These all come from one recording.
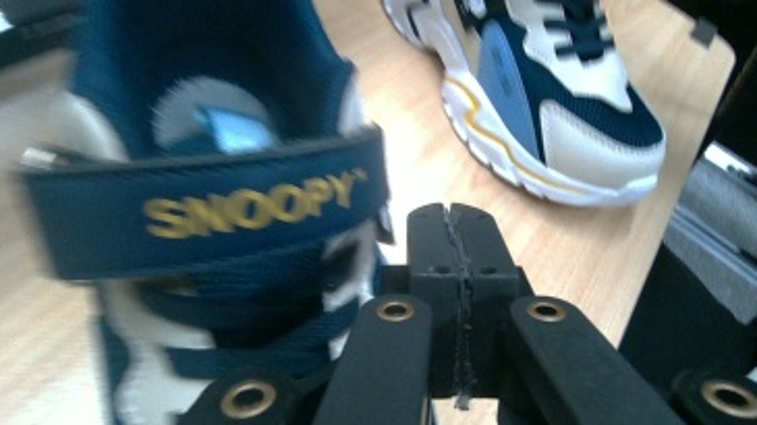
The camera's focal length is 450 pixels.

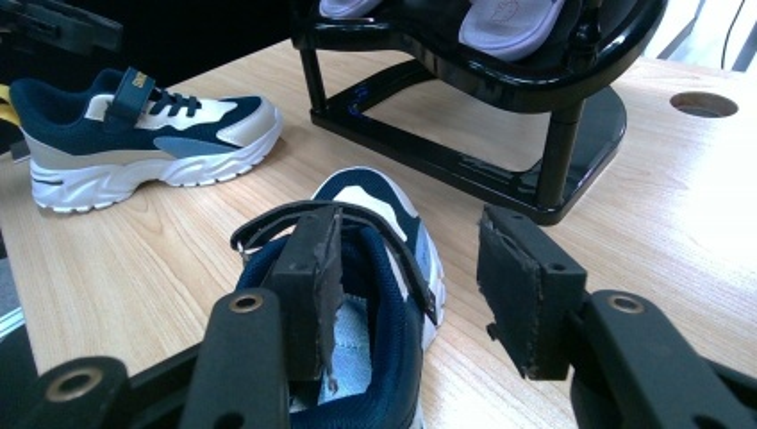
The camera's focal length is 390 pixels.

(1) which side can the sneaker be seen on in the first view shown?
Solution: right
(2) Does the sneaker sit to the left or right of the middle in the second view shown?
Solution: left
